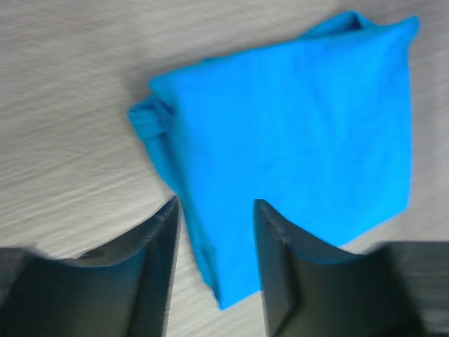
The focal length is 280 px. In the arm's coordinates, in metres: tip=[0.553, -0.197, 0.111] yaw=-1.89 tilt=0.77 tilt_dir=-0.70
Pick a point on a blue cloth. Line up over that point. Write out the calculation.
Blue cloth: pixel (298, 124)
Spot straight below the gripper: (194, 183)
Offset right in the picture ~ 0.095 m
Offset up in the picture ~ 0.041 m
Picture right, in the arm's axes = (cos(yaw), sin(yaw)) = (cos(-1.89), sin(-1.89)) = (-0.314, -0.949)
Picture up, in the arm's axes = (-sin(yaw), cos(yaw)) = (0.949, -0.314)
Move = offset right * picture right + offset up * picture up = 0.095 * (-0.314, -0.949) + 0.041 * (0.949, -0.314) = (0.009, -0.103) m
Goal = tip + move = (0.553, -0.197) + (0.009, -0.103) = (0.562, -0.300) m
Length of the move = sqrt(0.009**2 + (-0.103)**2) = 0.103 m
Lined up already (within 0.02 m)? 0.103 >= 0.02, so no
